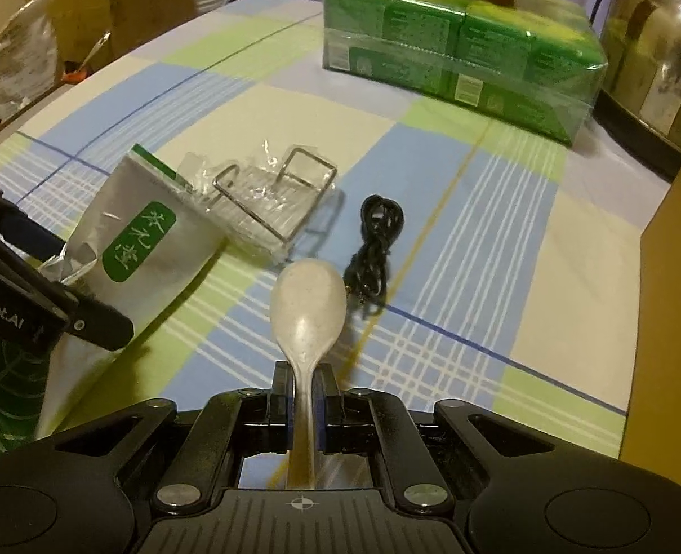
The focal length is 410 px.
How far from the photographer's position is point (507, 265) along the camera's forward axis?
24.8 centimetres

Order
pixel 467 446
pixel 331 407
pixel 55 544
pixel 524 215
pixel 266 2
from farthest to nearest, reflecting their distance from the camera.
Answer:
pixel 266 2
pixel 524 215
pixel 331 407
pixel 467 446
pixel 55 544

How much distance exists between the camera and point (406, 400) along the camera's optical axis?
0.636 feet

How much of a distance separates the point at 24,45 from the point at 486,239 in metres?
1.086

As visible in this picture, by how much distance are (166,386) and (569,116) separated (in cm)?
36.6

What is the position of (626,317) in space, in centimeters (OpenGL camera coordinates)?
(18.7, -2.6, -22.8)

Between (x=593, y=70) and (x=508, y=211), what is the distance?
0.153m

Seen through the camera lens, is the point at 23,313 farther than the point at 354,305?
No

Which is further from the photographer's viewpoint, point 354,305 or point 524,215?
point 524,215

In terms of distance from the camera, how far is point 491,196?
28.6cm

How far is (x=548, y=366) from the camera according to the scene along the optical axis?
0.208m

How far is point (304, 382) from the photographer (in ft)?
0.433

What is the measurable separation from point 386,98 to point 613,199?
0.220 m

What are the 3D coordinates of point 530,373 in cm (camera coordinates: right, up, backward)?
(10.1, -5.1, -20.5)

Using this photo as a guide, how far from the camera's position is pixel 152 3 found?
874 millimetres

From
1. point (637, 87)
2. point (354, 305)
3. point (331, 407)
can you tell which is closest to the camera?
point (331, 407)

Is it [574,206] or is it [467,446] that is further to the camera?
[574,206]

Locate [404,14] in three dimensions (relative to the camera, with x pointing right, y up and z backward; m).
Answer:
(0.060, 0.226, -0.314)

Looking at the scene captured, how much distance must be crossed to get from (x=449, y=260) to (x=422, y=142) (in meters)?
0.120

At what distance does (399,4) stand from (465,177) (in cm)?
16.6

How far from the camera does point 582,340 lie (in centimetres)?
21.7

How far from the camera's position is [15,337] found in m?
0.108

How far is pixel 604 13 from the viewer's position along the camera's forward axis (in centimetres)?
36.0
